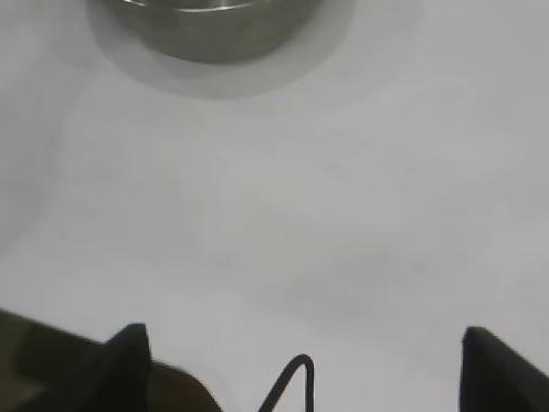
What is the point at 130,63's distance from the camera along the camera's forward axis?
435mm

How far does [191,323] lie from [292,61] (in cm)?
20.9

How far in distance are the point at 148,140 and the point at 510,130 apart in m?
0.251

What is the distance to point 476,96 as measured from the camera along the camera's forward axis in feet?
1.318

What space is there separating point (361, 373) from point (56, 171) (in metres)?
0.240

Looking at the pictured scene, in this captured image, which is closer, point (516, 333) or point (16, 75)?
point (516, 333)

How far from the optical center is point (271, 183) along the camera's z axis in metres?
0.378

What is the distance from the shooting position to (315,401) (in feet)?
1.014

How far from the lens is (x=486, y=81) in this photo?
0.408 metres

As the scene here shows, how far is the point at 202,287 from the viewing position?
0.345 metres

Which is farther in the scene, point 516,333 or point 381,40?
point 381,40

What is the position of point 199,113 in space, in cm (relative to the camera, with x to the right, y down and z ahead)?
(-5.3, -6.6, 40.9)

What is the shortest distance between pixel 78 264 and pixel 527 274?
0.274m

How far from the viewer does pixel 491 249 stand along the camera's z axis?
34.5 centimetres

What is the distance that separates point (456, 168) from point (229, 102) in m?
0.167

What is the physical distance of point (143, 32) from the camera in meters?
0.415

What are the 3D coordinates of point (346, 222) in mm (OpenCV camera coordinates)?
(46, 11, 360)

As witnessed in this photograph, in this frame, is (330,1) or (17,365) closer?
(17,365)

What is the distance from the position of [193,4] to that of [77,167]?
0.164 meters

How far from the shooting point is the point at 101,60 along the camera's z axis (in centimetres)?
43.8

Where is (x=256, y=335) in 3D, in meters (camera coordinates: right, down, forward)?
(-0.010, 0.075, 0.329)
